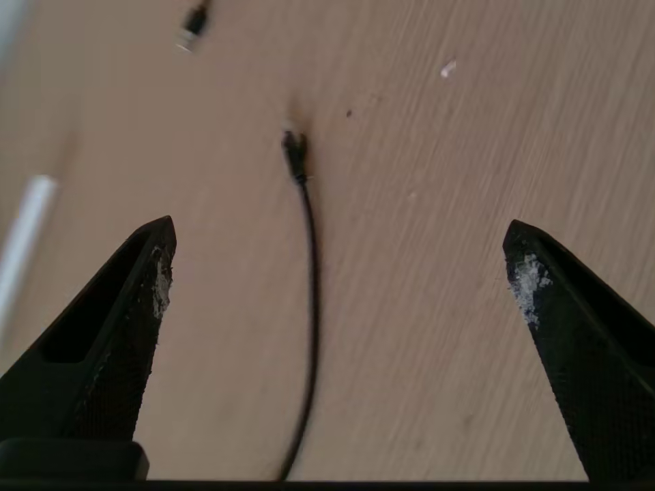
1. distance the spot at <574, 387> and the spot at <579, 393>
Answer in millimetres. Roughly is fine.
2 millimeters
2. At what distance from the camera does the spot at <505, 389> appear?
A: 226 millimeters
B: 53 millimeters
C: 109 millimeters
D: 26 millimeters
A
3. How far off is the spot at <421, 264> from the spot at <544, 339>?
A: 71 millimeters
B: 144 millimeters
B
4. Quick sanity check: the spot at <284, 301> more than 500 millimeters out from the camera?
A: Yes
B: No
B
5. Is the spot at <574, 387> less than 200 millimeters from the camera?
A: Yes
B: No
A
6. Can you estimate how far the spot at <505, 389> is from the spot at <284, 301>?
A: 39 millimeters
B: 70 millimeters
C: 227 millimeters
D: 126 millimeters
D
7. Compute the depth of the spot at <579, 393> in camera coordinates.
A: 147 millimeters
B: 246 millimeters
C: 52 millimeters
D: 87 millimeters
D
8. In terms of distance from the camera, does the spot at <544, 339> exceed the spot at <341, 51>?
A: No
B: Yes
A
